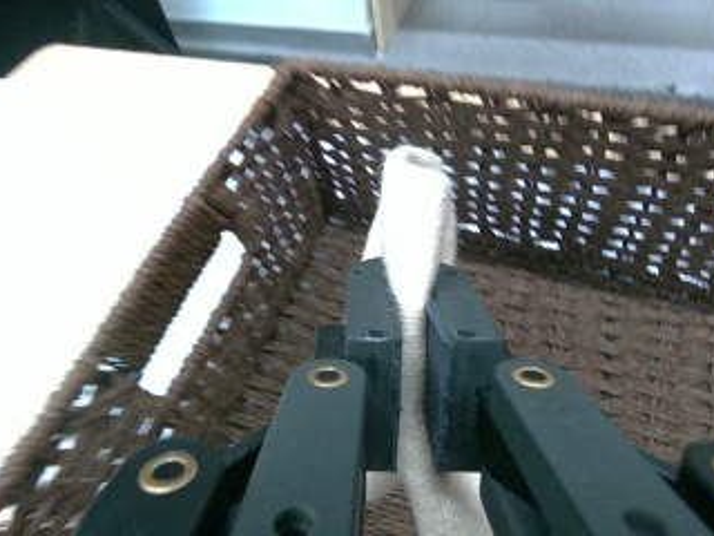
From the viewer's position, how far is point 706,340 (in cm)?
25.3

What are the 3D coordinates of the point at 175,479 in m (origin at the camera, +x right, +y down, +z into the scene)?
(-0.020, 0.024, 0.054)

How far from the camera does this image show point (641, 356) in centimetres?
25.5

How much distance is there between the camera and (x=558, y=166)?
240mm

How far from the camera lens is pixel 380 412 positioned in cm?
7.7

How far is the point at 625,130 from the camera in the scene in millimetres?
208

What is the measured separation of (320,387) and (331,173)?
25.2cm

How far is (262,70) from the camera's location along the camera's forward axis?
1.631 ft

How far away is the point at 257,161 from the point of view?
238 mm

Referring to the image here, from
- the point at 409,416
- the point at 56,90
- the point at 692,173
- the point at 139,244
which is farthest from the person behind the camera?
the point at 56,90

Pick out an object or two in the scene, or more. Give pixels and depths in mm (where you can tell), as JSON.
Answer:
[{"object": "pale beige sock", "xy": [413, 235]}, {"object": "brown wicker basket", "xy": [255, 202], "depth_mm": 239}]

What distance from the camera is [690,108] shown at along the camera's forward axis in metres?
0.193

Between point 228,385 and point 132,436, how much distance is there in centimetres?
6.6

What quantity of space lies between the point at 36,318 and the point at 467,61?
137.4cm

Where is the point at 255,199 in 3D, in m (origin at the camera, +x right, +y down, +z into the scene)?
(-0.050, -0.033, 0.239)

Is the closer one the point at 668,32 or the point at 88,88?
the point at 88,88

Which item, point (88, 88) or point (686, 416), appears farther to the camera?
point (88, 88)

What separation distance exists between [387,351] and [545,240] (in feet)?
0.794
